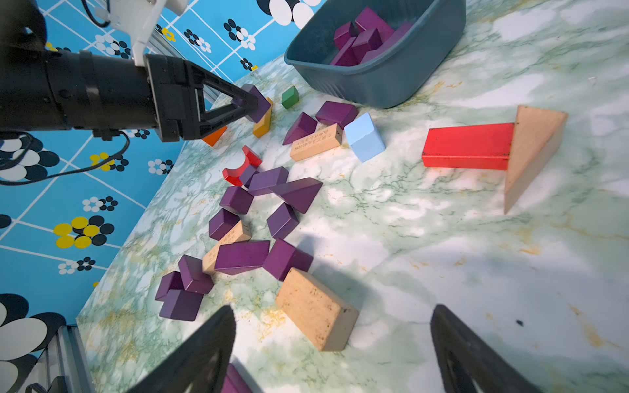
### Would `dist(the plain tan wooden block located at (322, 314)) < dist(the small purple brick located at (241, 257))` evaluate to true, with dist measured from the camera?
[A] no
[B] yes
[B] yes

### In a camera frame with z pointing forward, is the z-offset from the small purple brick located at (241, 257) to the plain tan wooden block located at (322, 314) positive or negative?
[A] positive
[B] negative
[B] negative

